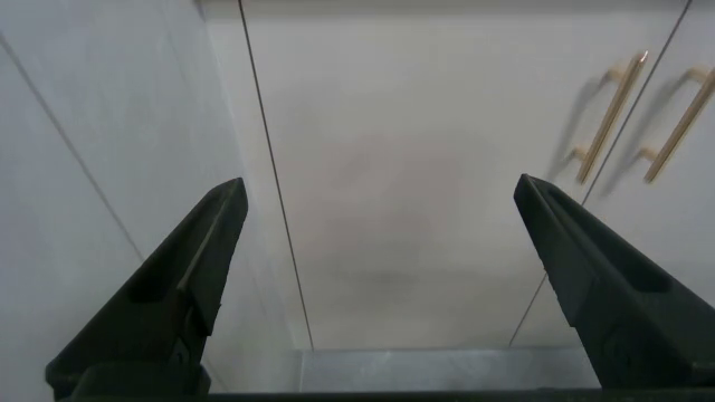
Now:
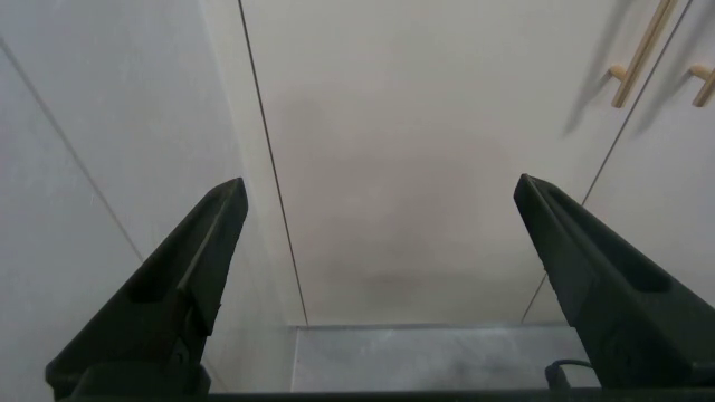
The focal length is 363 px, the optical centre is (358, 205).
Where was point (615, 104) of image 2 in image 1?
[579, 178]
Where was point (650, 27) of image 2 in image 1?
[602, 124]
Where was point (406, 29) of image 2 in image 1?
[398, 124]
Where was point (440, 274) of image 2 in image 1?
[433, 307]
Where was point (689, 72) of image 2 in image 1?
[640, 153]
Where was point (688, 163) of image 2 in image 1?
[649, 219]
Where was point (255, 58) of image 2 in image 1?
[272, 146]
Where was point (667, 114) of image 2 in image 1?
[626, 182]
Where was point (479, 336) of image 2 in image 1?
[471, 358]
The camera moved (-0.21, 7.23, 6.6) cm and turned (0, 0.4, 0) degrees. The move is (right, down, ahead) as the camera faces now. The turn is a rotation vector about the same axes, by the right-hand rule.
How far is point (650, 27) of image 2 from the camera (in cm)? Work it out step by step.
Match in image 1: (602, 124)
Lens distortion: small
Corrected for the turn = (602, 124) rotated by (0, -0.4, 0) degrees = (598, 124)
Shift in y = 124 - 27 = 97 px
Pixels from centre = 124 - 205 = -81 px
Depth = (focal length * move down - pixels from centre * move ahead) / shift = (363 * 7.23 - (-81) * 6.6) / 97 = (2624.49 - (-534.6)) / 97 = 3159.09 / 97 = 32.6 cm
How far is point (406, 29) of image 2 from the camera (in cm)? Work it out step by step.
Match in image 1: (398, 124)
Lens distortion: small
Corrected for the turn = (398, 124) rotated by (0, -0.4, 0) degrees = (395, 124)
Shift in y = 124 - 29 = 95 px
Pixels from centre = 124 - 205 = -81 px
Depth = (focal length * move down - pixels from centre * move ahead) / shift = (363 * 7.23 - (-81) * 6.6) / 95 = (2624.49 - (-534.6)) / 95 = 3159.09 / 95 = 33.3 cm
